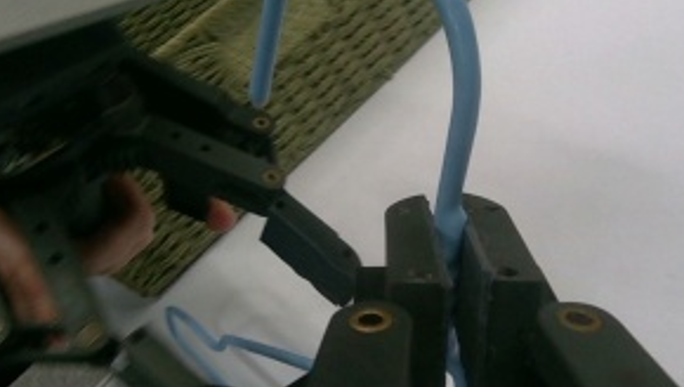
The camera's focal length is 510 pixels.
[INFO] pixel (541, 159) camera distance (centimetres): 28.6
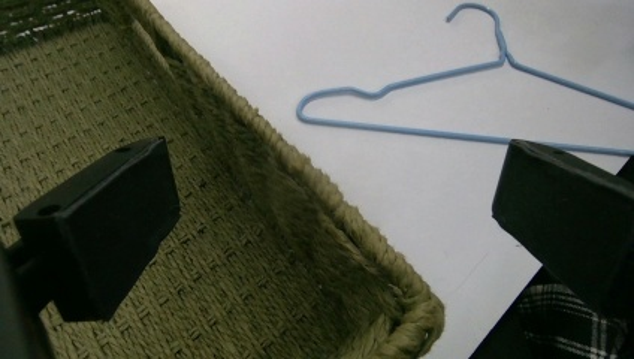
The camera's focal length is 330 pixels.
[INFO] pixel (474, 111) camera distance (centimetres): 28.3
